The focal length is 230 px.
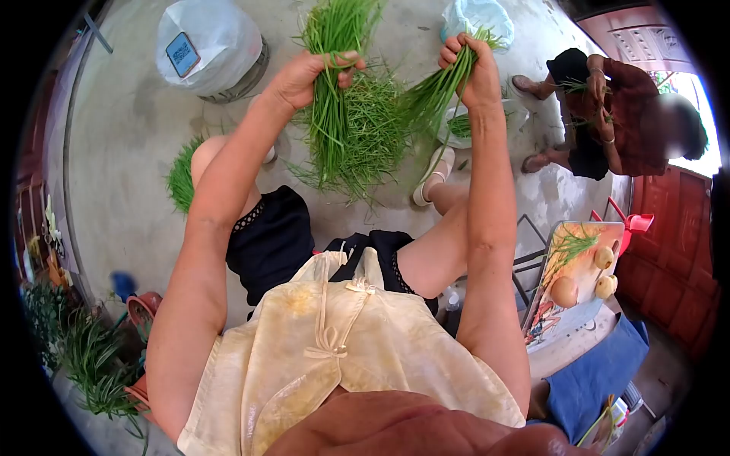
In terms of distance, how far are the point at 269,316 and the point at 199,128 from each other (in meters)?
0.83

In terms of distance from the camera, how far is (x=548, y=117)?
82.7cm

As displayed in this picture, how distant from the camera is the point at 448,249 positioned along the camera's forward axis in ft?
1.40

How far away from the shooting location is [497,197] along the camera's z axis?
306 millimetres

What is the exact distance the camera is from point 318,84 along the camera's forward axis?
271 millimetres

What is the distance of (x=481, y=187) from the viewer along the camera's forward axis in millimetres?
321

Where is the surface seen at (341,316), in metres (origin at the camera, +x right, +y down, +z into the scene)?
(-0.031, 0.106, 0.253)

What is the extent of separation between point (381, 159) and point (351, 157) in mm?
106

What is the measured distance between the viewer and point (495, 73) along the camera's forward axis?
23.0 cm

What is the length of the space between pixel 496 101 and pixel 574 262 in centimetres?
47.8

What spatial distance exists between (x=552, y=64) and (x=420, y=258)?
2.944 feet

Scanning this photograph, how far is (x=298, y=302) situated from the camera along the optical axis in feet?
0.91

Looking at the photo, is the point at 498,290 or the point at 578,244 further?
the point at 578,244

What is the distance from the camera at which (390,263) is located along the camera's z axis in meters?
0.50

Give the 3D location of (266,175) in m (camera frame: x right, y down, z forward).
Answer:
(-0.360, -0.169, 0.761)

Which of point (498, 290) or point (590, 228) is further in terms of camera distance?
point (590, 228)

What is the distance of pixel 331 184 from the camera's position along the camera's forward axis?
812mm

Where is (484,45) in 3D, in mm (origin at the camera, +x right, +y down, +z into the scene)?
(153, -235, 213)

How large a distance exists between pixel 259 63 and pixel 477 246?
82.9 cm

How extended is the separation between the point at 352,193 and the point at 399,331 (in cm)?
62.1
